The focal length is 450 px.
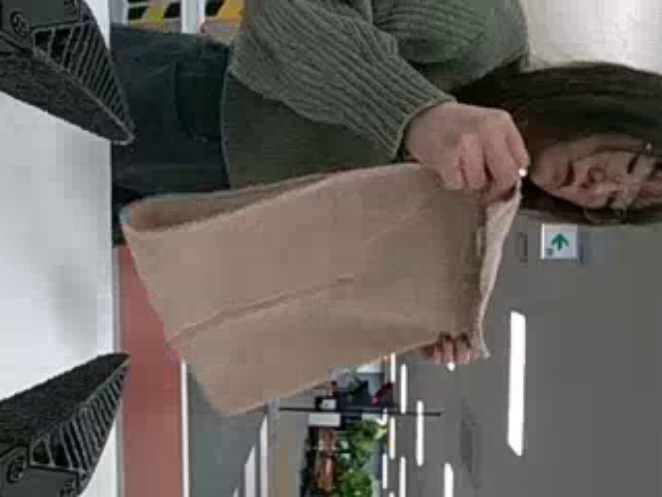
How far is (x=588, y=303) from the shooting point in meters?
2.976

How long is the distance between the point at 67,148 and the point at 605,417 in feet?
10.584

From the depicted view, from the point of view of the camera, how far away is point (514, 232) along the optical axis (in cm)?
423.0

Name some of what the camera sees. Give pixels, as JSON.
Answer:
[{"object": "towel", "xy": [311, 280]}]

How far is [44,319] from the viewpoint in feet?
1.437

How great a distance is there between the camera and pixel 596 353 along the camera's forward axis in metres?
2.870

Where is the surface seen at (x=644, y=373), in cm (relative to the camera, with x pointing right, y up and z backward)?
(164.5, -65.9, -244.2)

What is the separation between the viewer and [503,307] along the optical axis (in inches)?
178.09

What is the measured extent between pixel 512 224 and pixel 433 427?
4.664 meters

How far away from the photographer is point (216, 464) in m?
3.836

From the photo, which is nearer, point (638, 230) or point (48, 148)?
point (48, 148)

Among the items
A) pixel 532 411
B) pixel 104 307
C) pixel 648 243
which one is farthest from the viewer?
pixel 532 411

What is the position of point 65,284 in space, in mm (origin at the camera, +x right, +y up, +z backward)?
(-290, -40, -470)

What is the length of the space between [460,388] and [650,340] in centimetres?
393.1

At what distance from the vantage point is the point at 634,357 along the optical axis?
2.516 meters

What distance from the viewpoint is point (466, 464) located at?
5691 millimetres

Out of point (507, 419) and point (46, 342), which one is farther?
point (507, 419)

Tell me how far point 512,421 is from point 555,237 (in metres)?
2.067
